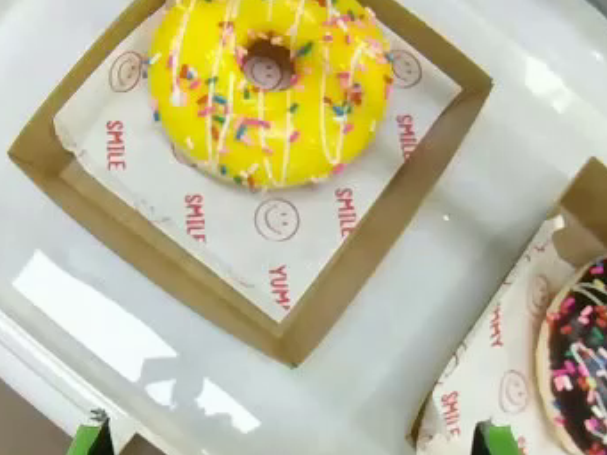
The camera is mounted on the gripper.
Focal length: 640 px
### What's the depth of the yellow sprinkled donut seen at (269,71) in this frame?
Roughly 24.9 centimetres from the viewpoint.

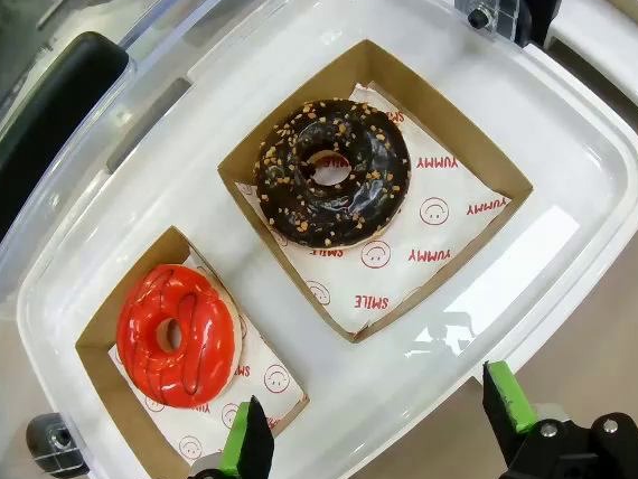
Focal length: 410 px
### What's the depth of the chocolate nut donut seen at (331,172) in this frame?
Roughly 25.1 centimetres from the viewpoint.

